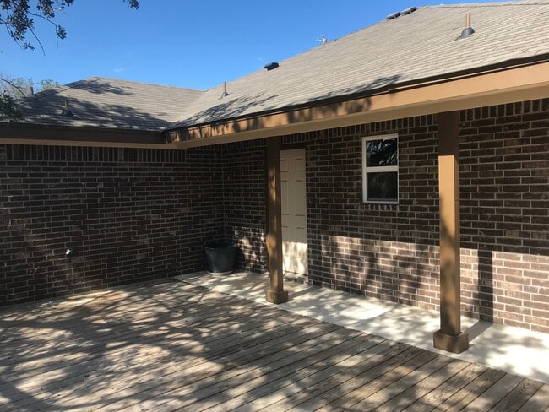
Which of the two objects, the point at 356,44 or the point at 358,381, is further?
the point at 356,44

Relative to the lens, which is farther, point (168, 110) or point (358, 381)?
point (168, 110)

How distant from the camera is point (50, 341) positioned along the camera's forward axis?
4.73 m

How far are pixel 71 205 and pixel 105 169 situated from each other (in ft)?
2.62

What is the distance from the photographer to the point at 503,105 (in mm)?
4598

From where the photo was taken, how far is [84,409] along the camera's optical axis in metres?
3.26

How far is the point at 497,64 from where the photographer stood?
3.21m

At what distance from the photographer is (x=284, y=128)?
17.9ft

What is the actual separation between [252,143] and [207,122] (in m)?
2.08

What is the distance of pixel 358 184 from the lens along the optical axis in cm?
614

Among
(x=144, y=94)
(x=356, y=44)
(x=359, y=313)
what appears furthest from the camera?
(x=144, y=94)

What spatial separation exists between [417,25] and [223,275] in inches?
210

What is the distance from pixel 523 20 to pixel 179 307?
209 inches

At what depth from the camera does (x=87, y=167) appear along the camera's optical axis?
6.88 metres

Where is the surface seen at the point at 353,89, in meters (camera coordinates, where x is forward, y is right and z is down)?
(4.36, 0.80, -1.19)

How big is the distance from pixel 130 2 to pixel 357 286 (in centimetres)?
474

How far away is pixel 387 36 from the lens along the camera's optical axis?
6.89 metres

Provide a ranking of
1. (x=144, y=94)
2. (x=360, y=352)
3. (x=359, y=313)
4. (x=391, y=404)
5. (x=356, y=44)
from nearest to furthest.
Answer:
(x=391, y=404) < (x=360, y=352) < (x=359, y=313) < (x=356, y=44) < (x=144, y=94)

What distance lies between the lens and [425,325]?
191 inches

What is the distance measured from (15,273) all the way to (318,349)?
4.65m

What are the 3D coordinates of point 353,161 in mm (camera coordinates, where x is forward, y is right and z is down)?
(6191, 1139, -640)

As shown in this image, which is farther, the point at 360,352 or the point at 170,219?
the point at 170,219

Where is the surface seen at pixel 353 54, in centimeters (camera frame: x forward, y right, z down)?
(662, 122, -234)
